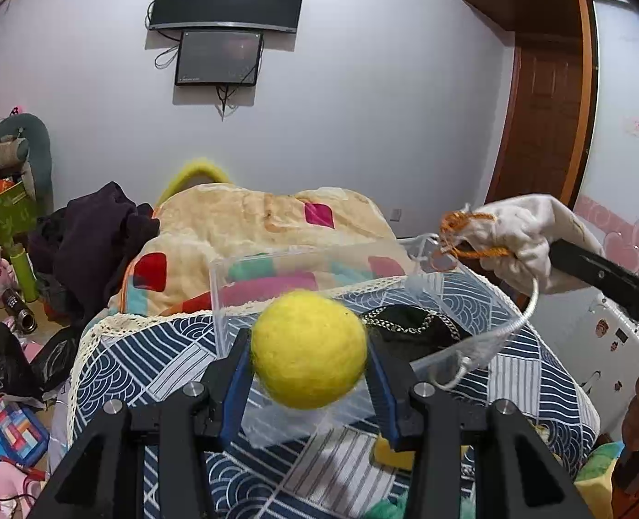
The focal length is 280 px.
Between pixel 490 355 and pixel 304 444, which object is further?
pixel 490 355

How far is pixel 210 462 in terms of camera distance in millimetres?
157

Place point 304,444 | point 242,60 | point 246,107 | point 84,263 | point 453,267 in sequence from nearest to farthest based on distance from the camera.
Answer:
point 304,444, point 453,267, point 84,263, point 242,60, point 246,107

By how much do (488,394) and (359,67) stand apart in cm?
161.7

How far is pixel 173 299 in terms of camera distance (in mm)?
497

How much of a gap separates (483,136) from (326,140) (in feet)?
4.451

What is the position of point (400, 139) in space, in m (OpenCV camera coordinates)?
(0.518, -0.759, 1.626)

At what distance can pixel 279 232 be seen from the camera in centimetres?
66.7

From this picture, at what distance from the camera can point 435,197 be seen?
77.50 inches

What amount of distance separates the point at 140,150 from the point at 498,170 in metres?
2.490

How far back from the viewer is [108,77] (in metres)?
0.863

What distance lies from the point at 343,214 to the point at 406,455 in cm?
70.5

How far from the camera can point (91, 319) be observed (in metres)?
0.442

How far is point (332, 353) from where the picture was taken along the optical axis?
0.096 m

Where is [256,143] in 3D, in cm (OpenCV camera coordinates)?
(-32.6, -61.0, 136.0)

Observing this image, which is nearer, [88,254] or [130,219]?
[88,254]

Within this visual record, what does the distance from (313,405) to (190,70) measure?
1408 mm

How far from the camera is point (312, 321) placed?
0.100 meters

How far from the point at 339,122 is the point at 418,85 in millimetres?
616

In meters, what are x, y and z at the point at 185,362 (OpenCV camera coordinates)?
(-0.126, 0.097, 0.232)

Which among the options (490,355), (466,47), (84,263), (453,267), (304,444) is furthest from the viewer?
(466,47)

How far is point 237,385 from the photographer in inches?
3.18

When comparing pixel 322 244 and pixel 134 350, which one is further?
pixel 322 244
